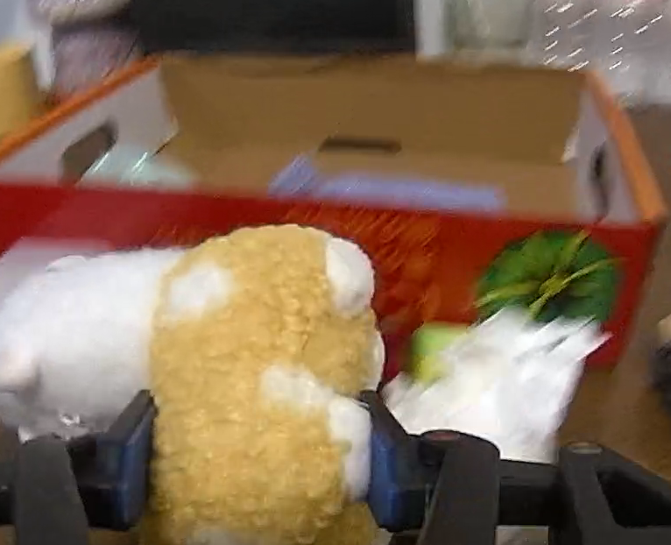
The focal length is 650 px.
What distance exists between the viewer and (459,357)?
19.9 centimetres

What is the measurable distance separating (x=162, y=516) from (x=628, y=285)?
20.4 centimetres

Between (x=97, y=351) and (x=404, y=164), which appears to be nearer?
(x=97, y=351)

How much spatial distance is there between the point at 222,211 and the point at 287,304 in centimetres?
14.4

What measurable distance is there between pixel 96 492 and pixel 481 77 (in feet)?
1.326

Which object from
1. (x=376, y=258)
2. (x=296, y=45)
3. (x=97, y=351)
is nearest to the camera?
(x=97, y=351)

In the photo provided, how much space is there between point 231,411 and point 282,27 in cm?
49.3

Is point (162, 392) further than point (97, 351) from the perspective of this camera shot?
No

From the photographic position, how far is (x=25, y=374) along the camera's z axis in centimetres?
14.7

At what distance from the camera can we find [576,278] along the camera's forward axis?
0.810 ft

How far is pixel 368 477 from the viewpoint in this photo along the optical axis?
0.112 metres

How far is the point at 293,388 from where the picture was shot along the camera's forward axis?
119 mm

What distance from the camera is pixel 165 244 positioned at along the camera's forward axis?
279 millimetres

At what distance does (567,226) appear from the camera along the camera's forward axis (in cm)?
23.5

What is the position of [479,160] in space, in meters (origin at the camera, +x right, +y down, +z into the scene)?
(0.105, -0.079, 0.458)

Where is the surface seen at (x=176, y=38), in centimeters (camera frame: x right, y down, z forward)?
(-14.6, -22.1, 57.3)

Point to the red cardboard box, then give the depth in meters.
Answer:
(432, 251), 0.254 meters

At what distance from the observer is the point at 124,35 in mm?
618
